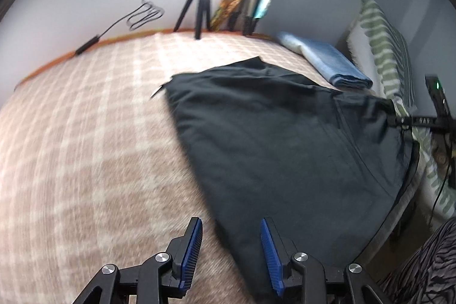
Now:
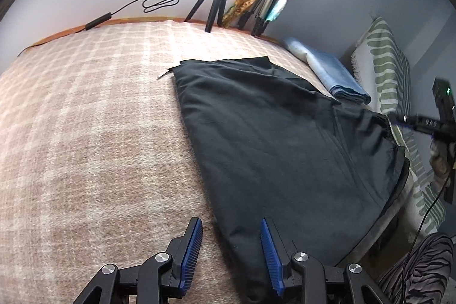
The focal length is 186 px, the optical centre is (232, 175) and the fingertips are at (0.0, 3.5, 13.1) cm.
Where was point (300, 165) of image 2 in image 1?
[301, 166]
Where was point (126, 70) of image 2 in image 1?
[119, 94]
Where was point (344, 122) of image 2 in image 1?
[348, 112]
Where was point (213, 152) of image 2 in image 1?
[210, 166]
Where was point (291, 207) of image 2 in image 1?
[293, 210]
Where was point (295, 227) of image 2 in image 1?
[298, 231]
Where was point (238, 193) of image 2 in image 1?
[238, 204]
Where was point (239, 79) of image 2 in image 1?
[232, 86]
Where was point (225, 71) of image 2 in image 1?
[216, 80]
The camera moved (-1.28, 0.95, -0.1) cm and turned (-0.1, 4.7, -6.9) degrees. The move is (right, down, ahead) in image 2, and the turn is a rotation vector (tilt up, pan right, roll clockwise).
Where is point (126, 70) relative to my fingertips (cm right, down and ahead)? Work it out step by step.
In image 1: (119, 94)
Lens distortion: too large to triangulate
Estimated depth ≈ 17.6 cm
Right of the camera ≈ -13.1 cm
Down from the camera ≈ -13.0 cm
From the fingertips = (right, down, depth) - fingertips = (-13.1, -13.0, 17.6) - (0.0, 3.5, 13.1) = (-13.1, -16.5, 4.5) cm
Between the fingers? no
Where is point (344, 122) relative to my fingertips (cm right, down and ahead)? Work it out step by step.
In image 1: (348, 112)
Lens distortion: too large to triangulate
Estimated depth ≈ 24.0 cm
Right of the camera ≈ 17.4 cm
Down from the camera ≈ -8.2 cm
From the fingertips = (right, down, depth) - fingertips = (17.4, -8.2, 24.0) - (0.0, 3.5, 13.1) = (17.4, -11.7, 10.9) cm
Between the fingers? no
